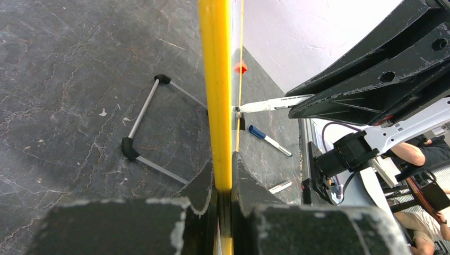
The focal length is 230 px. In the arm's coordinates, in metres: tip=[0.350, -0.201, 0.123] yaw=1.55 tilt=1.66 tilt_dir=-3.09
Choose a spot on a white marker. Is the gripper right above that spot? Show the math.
White marker: at (282, 186)
Spot straight below the gripper: (144, 218)
Error right in the image ~ 0.242 m
Error up in the image ~ 0.136 m
Image right, in the arm's axes = (cos(yaw), sin(yaw)) = (cos(1.55), sin(1.55)) = (0.021, 1.000)
Image up, in the arm's axes = (-sin(yaw), cos(yaw)) = (-1.000, 0.021)
Move = error right * image right + error up * image up = 0.242 * (0.021, 1.000) + 0.136 * (-1.000, 0.021) = (-0.131, 0.245) m
Goal = tip + move = (0.350, -0.201) + (-0.131, 0.245) = (0.219, 0.044) m
Distance to move = sqrt((-0.131)**2 + 0.245**2) = 0.278 m
Lined up (within 0.02 m)? 0.278 >= 0.02, so no
